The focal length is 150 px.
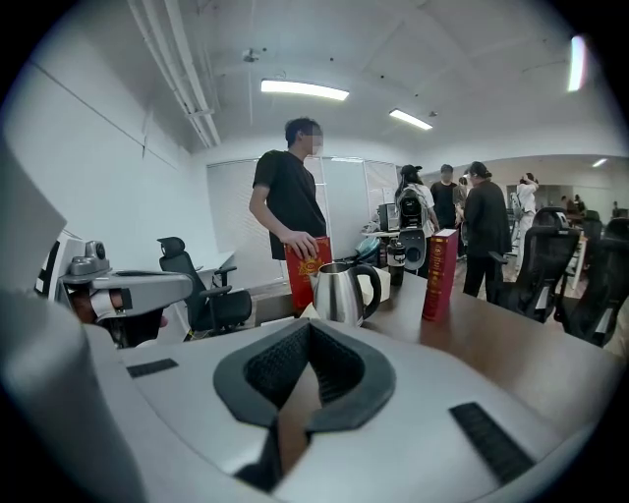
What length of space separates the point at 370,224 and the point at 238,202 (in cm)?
242.3

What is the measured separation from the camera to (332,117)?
2.704m

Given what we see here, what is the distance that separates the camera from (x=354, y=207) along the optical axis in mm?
3188

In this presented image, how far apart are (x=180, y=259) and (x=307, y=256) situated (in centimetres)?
126.5

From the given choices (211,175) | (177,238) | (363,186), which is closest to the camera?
(177,238)

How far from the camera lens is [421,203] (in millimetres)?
1321

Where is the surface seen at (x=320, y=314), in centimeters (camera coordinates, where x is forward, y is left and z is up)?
(41.4, -2.5, -19.9)

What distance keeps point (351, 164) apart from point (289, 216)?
9.891 ft

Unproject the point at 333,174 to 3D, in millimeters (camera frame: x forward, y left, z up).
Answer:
(2961, -454, 1550)

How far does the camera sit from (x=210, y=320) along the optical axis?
39.87 inches

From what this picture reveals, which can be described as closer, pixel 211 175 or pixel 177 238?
pixel 177 238

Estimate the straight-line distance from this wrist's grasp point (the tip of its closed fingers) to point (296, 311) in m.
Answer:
0.497

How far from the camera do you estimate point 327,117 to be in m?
2.673

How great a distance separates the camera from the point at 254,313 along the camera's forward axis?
178.9 centimetres

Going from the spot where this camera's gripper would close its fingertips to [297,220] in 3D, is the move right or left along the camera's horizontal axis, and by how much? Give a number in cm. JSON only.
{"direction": "left", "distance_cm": 7.7}

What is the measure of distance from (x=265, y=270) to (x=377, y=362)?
2831 millimetres

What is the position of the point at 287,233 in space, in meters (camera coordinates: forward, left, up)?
(0.583, 0.099, 0.055)

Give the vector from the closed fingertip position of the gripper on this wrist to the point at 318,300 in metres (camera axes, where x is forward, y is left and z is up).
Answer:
(0.310, -0.026, -0.101)

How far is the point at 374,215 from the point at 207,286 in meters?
3.522

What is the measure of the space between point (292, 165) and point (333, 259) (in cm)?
252.3

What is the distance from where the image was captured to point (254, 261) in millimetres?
2625

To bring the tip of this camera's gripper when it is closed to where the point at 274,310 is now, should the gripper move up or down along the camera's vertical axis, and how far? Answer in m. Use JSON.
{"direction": "down", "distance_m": 0.211}

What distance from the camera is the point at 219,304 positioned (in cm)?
121.1

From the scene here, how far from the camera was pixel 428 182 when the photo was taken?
3.641m

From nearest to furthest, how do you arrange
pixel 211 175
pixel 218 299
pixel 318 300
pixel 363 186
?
pixel 318 300 < pixel 218 299 < pixel 211 175 < pixel 363 186

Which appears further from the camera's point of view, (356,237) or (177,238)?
(356,237)

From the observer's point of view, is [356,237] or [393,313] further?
[356,237]
